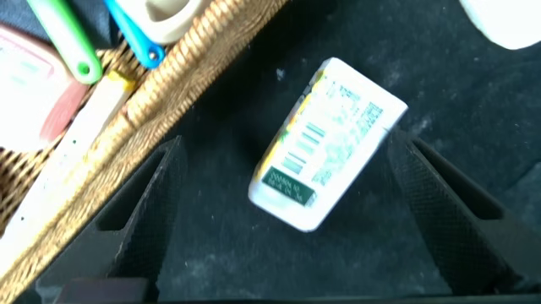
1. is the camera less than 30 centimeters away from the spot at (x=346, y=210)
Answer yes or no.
yes
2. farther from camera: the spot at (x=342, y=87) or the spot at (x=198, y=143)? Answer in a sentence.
Between the spot at (x=342, y=87) and the spot at (x=198, y=143), the one lying at greater depth is the spot at (x=198, y=143).
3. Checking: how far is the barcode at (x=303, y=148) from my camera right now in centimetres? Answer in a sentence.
From the lens, the barcode at (x=303, y=148) is about 12.8 centimeters away.
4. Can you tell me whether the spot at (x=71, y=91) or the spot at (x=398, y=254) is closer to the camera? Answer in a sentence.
Of the spot at (x=71, y=91) and the spot at (x=398, y=254), nearest the camera position is the spot at (x=71, y=91).
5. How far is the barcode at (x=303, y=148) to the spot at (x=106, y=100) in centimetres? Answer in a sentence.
The 3D distance between the barcode at (x=303, y=148) and the spot at (x=106, y=100) comes to 10.6 centimeters.
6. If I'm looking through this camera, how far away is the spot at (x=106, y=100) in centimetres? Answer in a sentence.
In camera coordinates, the spot at (x=106, y=100) has a depth of 14.4 centimeters.
